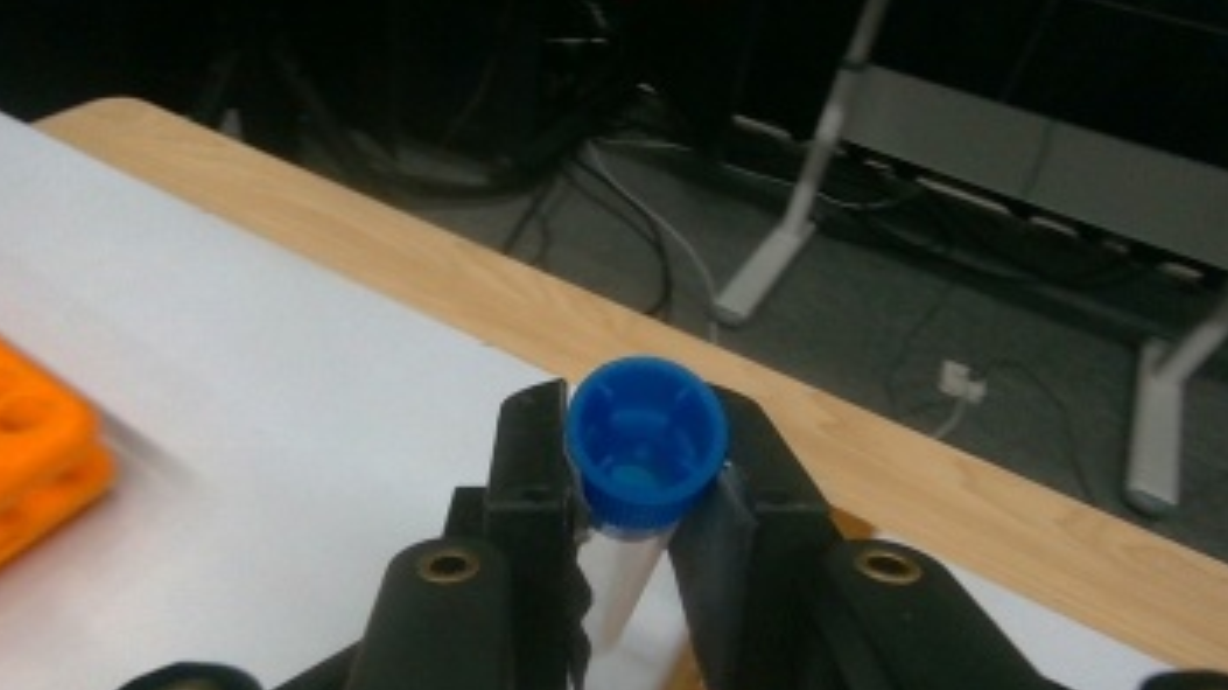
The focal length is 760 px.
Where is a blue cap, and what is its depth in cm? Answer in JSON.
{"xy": [648, 429], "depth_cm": 9.4}
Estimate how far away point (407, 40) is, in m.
1.42
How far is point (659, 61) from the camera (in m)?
1.89
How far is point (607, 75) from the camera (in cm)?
185.5
